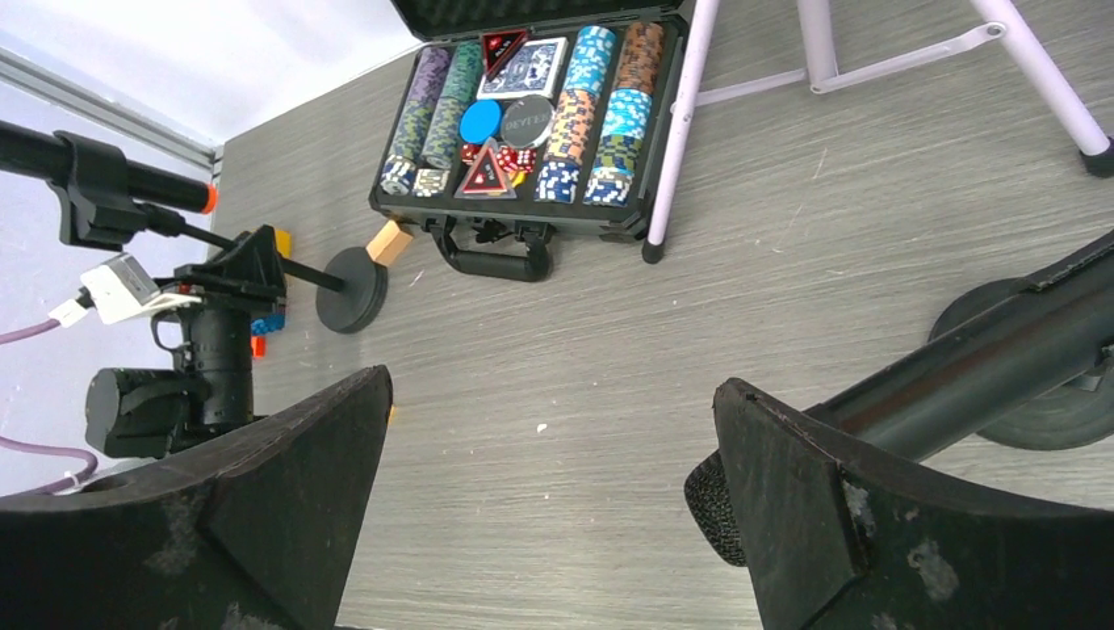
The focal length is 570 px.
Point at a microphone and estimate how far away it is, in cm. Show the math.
Pixel: (706, 484)
Endpoints: (700, 465), (723, 558)
Apparent span = √((723 - 700)² + (558 - 465)²) = 96 px
Actual span ≈ 3.5 cm
Depth = focal length × actual span / apparent span = 570 × 3.5 / 96 = 20.8 cm
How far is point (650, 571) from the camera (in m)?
0.46
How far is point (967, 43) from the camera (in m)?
0.33
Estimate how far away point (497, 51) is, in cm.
58.9
